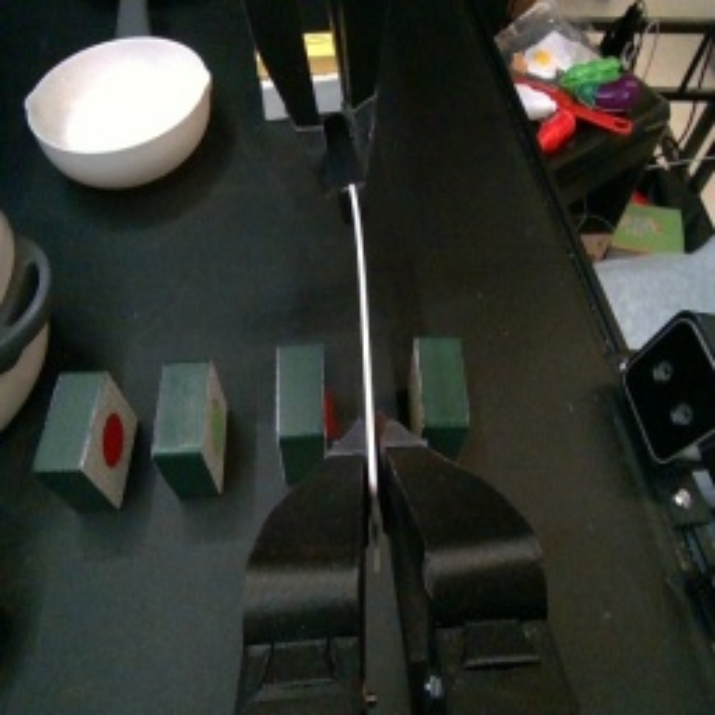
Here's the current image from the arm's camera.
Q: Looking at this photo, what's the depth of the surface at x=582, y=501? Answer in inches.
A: Looks like 7 in.
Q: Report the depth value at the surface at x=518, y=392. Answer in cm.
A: About 21 cm.
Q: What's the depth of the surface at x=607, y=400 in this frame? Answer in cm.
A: Close to 21 cm.
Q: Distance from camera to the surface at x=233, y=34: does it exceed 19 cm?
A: yes
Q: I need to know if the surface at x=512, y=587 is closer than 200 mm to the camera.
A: yes
